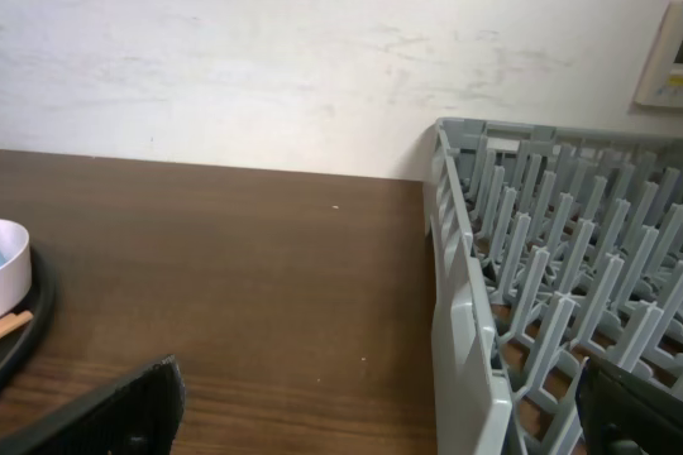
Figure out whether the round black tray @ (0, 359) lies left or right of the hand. Left
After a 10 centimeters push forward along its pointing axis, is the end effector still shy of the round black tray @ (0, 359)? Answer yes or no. Yes
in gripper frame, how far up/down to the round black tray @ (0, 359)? Down: 13.7 centimeters
